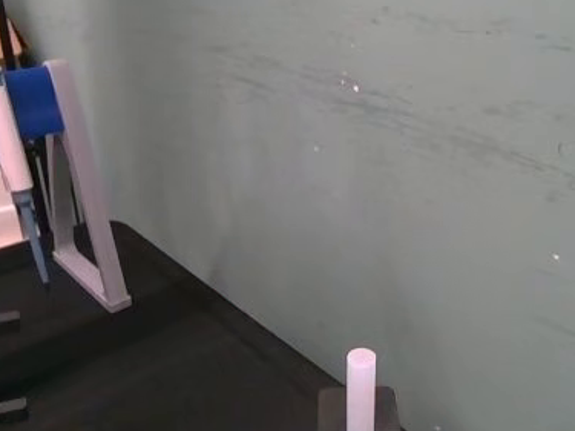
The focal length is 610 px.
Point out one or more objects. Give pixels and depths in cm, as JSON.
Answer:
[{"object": "pipette", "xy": [3, 155], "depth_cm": 60.0}]

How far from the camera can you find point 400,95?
781 millimetres

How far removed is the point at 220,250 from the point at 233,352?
68.9 cm

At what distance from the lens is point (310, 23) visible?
0.872 metres

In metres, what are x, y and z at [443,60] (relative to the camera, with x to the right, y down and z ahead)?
(0.188, -0.186, 0.709)

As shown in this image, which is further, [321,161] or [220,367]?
[321,161]

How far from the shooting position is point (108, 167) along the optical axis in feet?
5.506

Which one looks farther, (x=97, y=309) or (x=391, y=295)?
(x=391, y=295)

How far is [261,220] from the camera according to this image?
114.3cm

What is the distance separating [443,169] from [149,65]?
781mm

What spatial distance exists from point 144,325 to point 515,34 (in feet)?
1.693

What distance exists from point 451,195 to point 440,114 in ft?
0.348

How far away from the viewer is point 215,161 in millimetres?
1211

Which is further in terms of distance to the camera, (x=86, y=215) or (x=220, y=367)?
(x=86, y=215)

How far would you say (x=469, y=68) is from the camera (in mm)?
686

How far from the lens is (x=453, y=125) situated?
729 millimetres

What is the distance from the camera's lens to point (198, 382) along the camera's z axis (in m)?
0.599

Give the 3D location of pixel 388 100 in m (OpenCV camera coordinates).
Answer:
(0.136, -0.155, 0.799)
